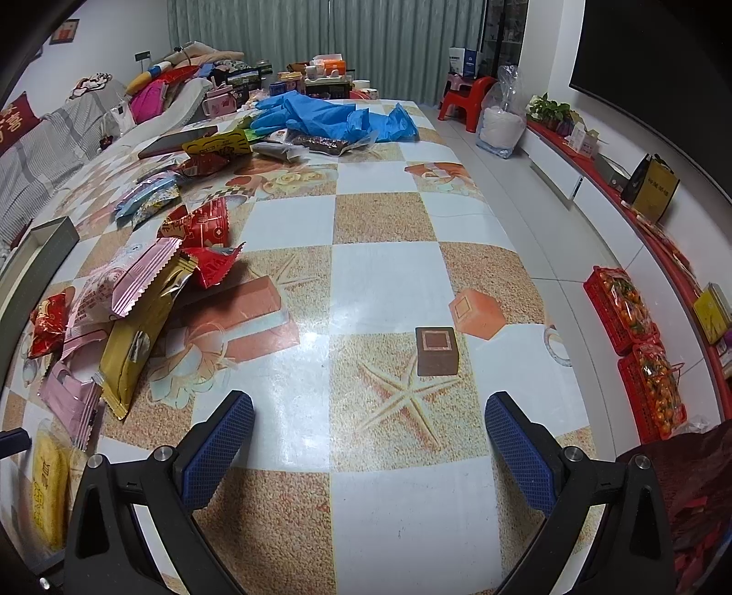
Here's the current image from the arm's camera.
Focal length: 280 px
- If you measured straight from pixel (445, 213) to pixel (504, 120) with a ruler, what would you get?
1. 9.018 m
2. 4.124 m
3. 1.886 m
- 3
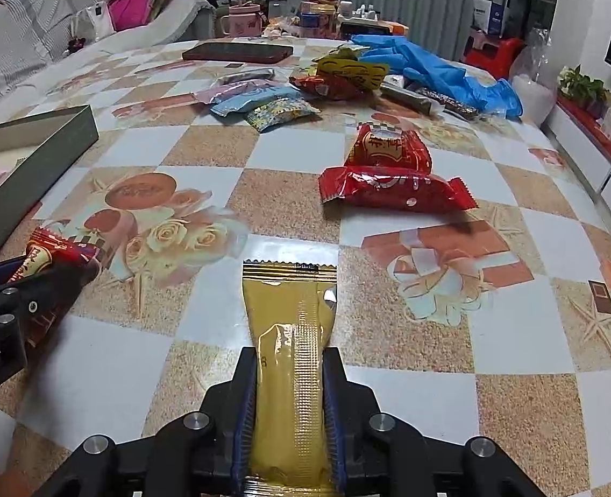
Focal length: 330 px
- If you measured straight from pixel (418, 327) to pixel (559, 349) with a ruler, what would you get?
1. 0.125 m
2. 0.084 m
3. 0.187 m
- 2
